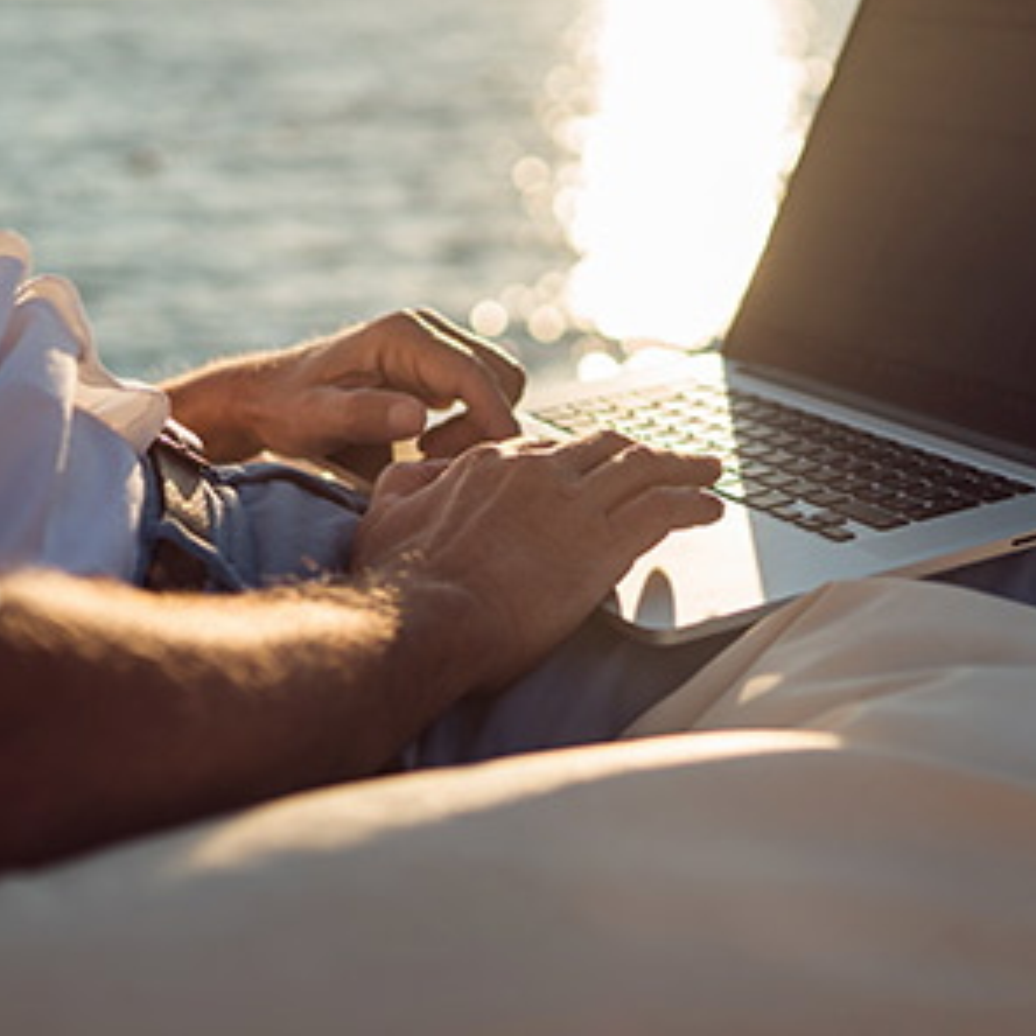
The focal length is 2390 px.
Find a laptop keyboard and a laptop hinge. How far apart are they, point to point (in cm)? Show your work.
Laptop keyboard: at (792, 460), depth ≈ 106.6 cm
Laptop hinge: at (925, 425), depth ≈ 112.7 cm
Offset in the image plane ≈ 6.8 cm
Depth offset = 112.7 - 106.6 = 6.1 cm
Distance = sqrt(offset in the image plane^2 + depth offset^2) = sqrt(6.8^2 + 6.1^2) = 9.1 cm
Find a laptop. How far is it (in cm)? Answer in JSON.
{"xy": [985, 278], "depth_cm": 113.0}
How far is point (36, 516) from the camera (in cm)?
84.4
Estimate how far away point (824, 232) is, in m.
1.22
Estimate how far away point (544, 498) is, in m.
0.89
